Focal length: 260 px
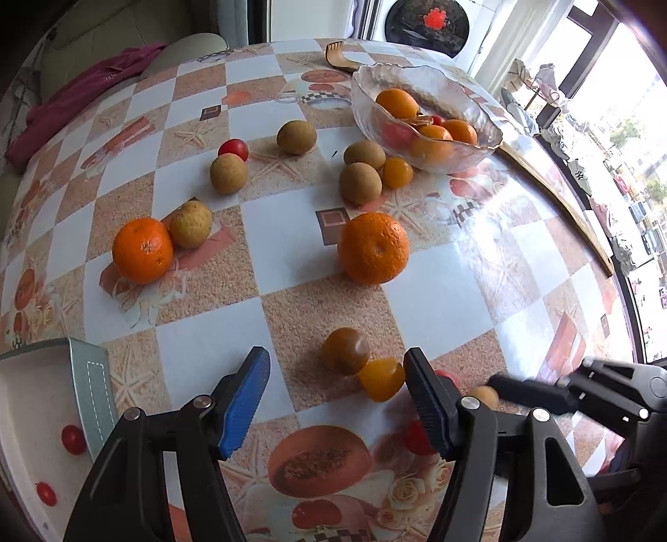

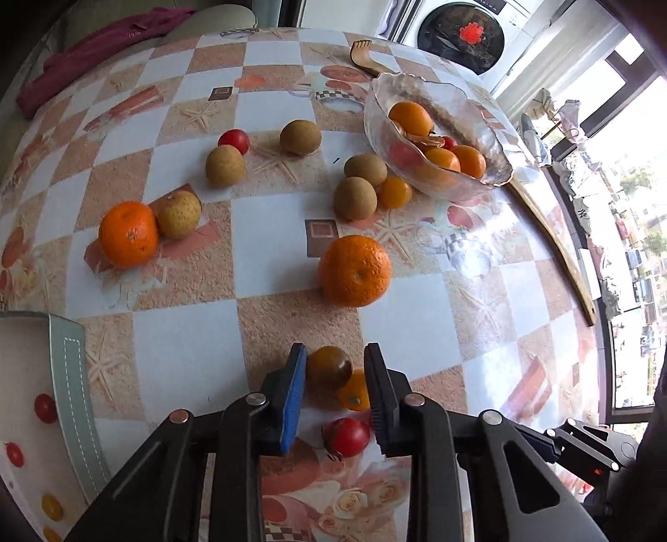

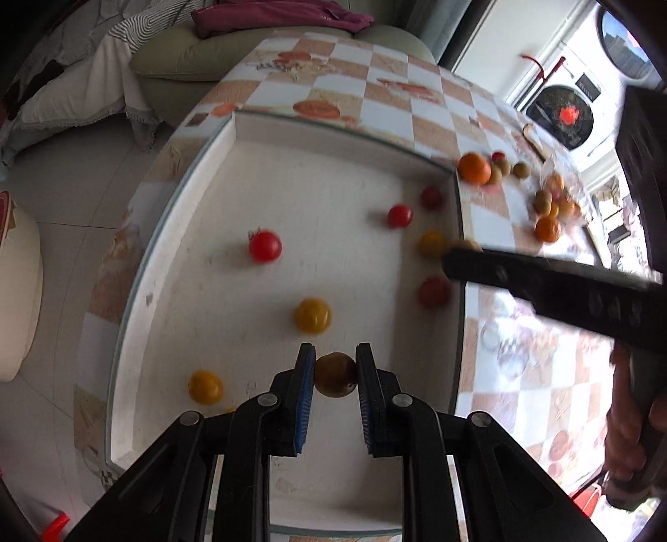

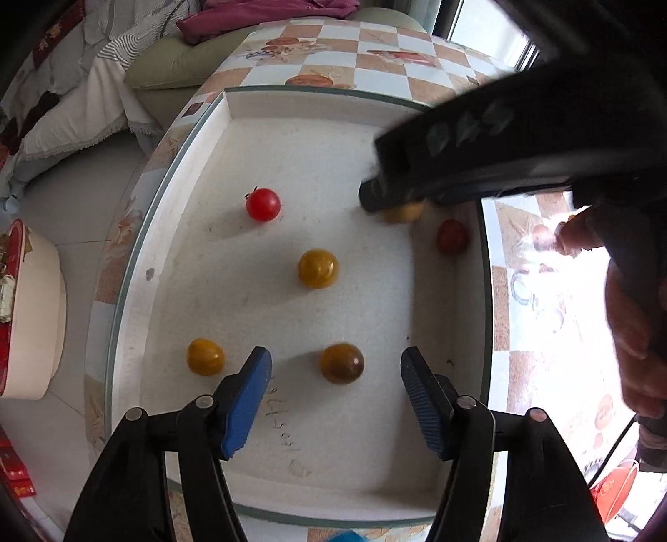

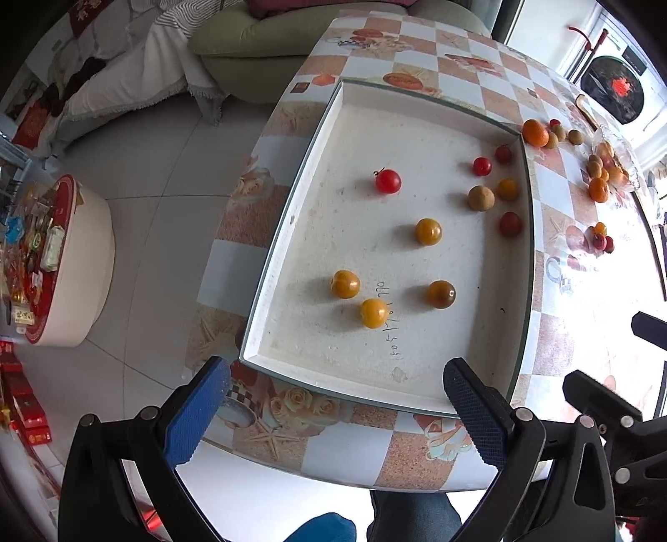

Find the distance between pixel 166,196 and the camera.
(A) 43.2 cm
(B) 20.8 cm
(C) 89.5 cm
C
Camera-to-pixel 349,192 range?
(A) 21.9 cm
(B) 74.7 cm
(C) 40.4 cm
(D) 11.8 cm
A
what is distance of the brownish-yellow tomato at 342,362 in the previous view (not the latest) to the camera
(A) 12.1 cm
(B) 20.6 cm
A
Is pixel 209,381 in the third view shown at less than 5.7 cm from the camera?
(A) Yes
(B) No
B
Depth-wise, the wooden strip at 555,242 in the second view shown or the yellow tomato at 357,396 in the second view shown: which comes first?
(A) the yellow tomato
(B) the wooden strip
A
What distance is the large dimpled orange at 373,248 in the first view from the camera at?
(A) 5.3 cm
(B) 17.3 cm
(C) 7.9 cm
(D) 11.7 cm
D
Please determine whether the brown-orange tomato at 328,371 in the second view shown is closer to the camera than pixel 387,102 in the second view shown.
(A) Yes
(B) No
A
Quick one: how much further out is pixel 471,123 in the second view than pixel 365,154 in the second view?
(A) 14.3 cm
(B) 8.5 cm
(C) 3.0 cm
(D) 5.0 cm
C
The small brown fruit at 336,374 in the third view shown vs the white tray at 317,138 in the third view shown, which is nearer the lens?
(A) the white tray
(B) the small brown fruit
B
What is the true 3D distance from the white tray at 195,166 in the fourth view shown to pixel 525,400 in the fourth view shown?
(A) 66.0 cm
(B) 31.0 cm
B
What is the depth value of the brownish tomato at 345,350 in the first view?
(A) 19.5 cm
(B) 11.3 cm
B
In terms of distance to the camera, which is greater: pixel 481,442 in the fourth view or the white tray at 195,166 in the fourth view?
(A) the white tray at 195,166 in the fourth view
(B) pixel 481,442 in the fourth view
A
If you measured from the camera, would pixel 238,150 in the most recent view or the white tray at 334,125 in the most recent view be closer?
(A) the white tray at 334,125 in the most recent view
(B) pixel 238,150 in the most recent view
A
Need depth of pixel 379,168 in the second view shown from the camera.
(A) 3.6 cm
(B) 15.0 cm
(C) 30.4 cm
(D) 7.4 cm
B
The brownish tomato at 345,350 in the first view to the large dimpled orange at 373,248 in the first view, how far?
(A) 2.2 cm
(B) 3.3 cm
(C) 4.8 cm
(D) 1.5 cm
C
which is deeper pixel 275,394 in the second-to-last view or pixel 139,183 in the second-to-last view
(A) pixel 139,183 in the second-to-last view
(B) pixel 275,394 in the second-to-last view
A
